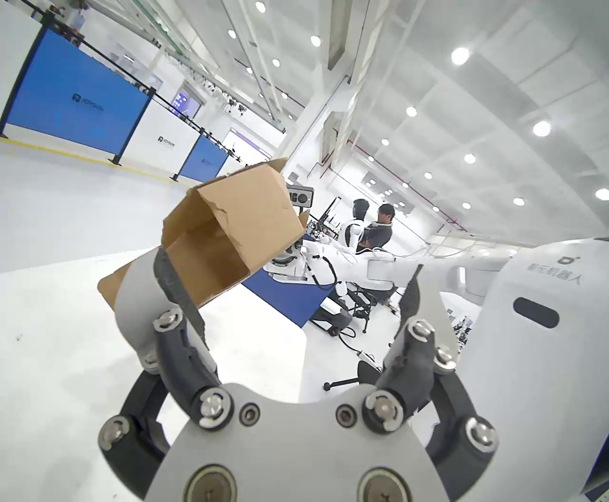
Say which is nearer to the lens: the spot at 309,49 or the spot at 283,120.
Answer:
the spot at 309,49
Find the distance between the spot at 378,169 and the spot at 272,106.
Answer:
approx. 3.59 meters
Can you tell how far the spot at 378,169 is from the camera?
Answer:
approx. 7.00 meters
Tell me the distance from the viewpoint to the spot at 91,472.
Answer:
approx. 0.23 meters
